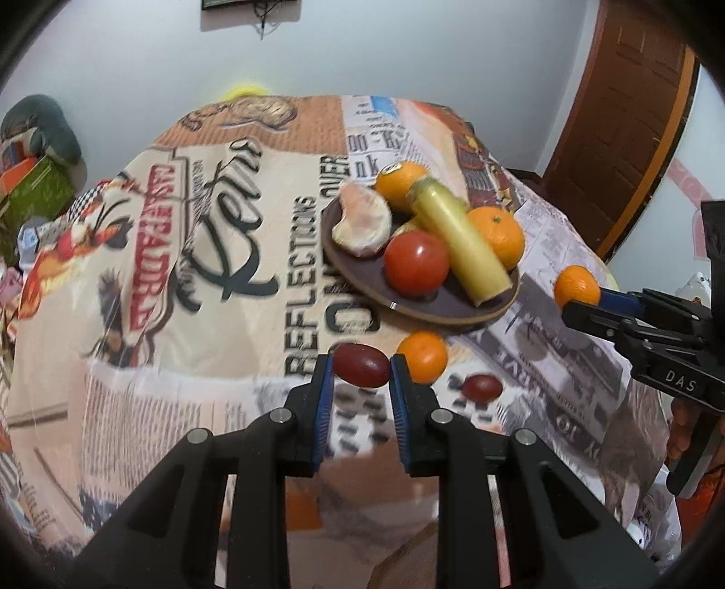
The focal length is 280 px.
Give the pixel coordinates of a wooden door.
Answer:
[625, 135]

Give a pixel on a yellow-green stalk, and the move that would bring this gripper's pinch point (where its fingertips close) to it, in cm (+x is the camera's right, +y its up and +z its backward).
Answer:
[458,238], offset (7.2, 7.6, -7.1)

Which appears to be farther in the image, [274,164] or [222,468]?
[274,164]

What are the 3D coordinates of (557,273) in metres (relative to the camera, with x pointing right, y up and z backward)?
(0.231, 0.023, -0.275)

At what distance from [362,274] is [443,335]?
7.7 cm

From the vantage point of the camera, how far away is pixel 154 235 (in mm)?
212

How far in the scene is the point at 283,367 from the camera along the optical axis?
172 mm

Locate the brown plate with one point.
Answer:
(434,308)

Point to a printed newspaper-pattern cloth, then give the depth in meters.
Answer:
(226, 253), 0.225 meters

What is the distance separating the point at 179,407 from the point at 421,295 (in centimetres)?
18.6

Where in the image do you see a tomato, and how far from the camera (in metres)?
(417,264), 0.189 metres

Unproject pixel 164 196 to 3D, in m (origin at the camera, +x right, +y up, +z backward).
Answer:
(-0.234, 0.113, -0.253)

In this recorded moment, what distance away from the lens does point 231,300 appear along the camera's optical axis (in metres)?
0.198

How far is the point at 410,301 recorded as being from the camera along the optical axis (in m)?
0.205

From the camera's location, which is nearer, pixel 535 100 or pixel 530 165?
pixel 535 100

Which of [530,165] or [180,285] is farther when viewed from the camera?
[530,165]

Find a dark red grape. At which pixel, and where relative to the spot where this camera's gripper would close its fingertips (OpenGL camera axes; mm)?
(361, 364), offset (-1, 4, 16)

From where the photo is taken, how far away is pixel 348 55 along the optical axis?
90.0cm

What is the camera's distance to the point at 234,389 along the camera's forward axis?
0.158 m

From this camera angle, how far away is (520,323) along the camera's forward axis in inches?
8.70

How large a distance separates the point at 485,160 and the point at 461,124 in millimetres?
128

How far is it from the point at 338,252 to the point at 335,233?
0.017 meters

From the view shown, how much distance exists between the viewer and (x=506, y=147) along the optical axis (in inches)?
62.42
